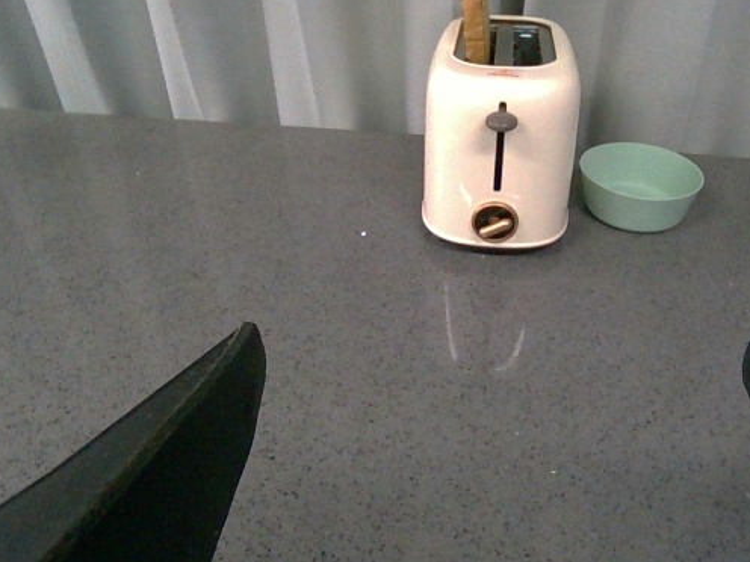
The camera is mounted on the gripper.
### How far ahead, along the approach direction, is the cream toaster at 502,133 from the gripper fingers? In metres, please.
0.364 m

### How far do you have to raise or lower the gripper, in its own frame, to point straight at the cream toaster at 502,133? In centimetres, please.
Down: 10.6 cm

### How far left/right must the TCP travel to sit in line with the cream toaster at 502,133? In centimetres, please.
Right: 3.6 cm

